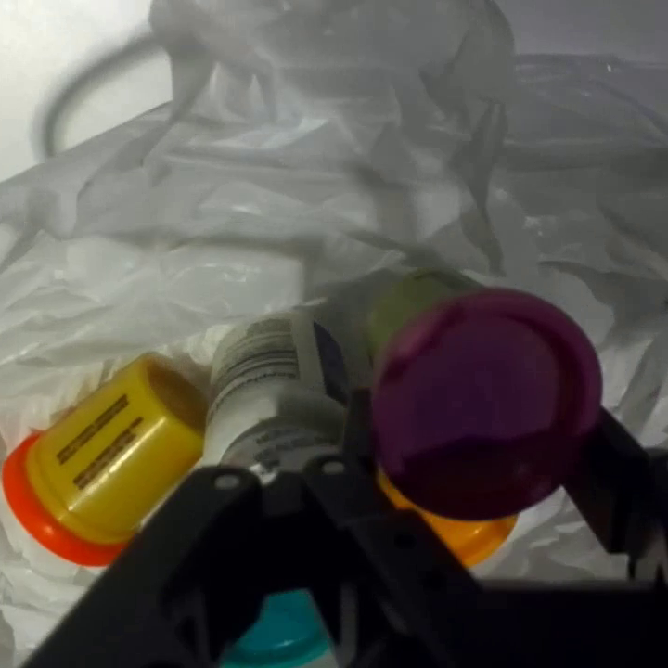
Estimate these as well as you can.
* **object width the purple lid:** 5.0cm
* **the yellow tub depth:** 21.1cm
